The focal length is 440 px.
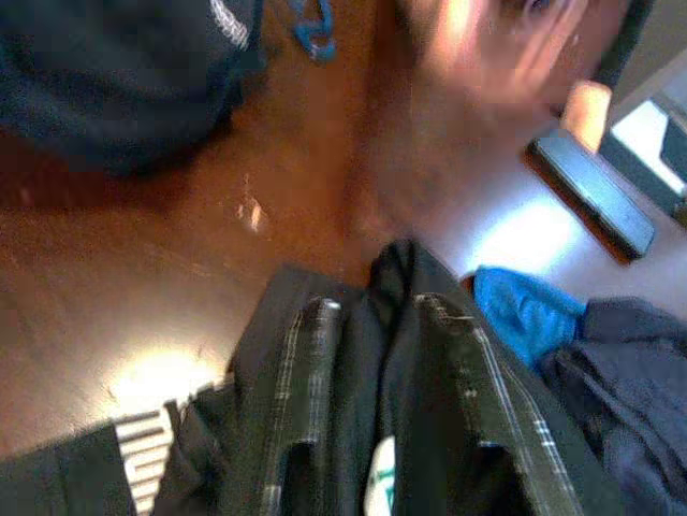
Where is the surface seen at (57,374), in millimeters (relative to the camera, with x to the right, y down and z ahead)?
(-125, 52, 188)

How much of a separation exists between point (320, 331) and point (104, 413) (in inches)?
6.15

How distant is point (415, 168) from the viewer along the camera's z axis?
0.375m

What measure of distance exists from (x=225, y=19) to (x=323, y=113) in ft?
0.576

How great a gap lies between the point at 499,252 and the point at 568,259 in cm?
9.1

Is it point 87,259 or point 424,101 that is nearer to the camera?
point 87,259

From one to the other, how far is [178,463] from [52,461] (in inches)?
1.85

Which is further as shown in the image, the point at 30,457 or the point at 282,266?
the point at 282,266

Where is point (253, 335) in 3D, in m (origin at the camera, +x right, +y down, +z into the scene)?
(-0.049, 0.043, 0.233)

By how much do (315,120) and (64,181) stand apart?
0.183m

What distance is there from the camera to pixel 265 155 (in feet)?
1.000

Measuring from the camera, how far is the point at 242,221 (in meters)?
0.269

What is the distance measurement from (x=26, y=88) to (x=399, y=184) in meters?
0.251

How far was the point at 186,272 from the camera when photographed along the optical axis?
237 millimetres

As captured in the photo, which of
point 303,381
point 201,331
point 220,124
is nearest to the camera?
point 303,381

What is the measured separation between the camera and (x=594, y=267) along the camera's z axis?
1.401 ft

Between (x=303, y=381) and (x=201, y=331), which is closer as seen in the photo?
(x=303, y=381)

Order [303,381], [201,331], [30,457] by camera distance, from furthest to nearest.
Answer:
[201,331] > [30,457] > [303,381]

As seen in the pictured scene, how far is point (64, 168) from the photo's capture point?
233 mm

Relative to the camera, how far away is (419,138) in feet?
1.309

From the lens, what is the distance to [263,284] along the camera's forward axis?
256mm

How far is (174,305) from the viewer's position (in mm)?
226

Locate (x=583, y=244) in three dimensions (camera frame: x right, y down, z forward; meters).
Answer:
(0.240, -0.011, 0.438)
